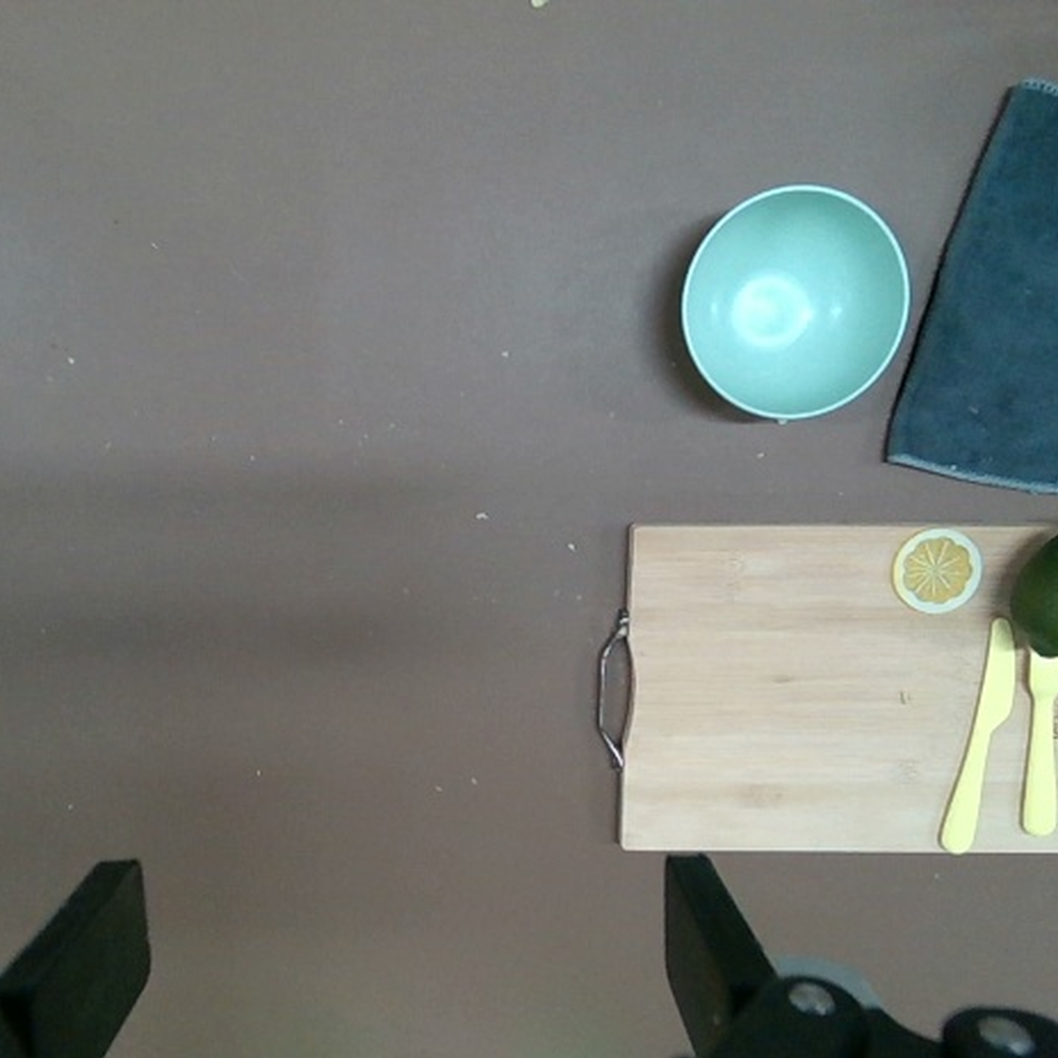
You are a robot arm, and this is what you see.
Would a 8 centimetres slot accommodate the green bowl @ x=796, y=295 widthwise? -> no
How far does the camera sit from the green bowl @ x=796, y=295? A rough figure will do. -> The camera is 55 centimetres from the green bowl @ x=796, y=295.
